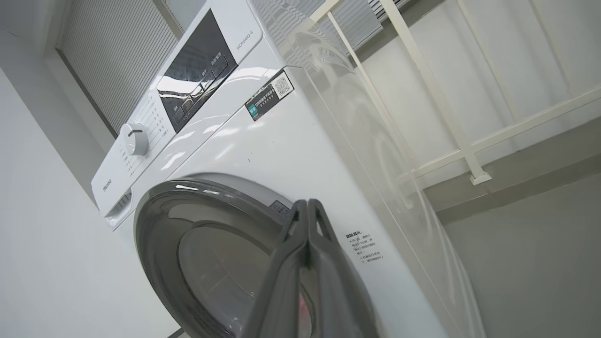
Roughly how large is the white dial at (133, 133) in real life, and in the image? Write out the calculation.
True span ≈ 5.9 cm
Endpoints: (133, 122), (134, 155)
Span in pixels = √((134 - 133)² + (155 - 122)²) = 33 px
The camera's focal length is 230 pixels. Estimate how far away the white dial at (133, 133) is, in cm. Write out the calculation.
Distance from the camera = focal length × true span / span in pixels = 230 × 5.9 / 33 = 41.1 cm
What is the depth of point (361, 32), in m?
1.043
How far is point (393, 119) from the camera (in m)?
1.153
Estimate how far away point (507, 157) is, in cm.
104.7
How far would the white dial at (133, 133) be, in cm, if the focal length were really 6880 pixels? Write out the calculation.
Distance from the camera = focal length × true span / span in pixels = 6880 × 5.9 / 33 = 1230.1 cm
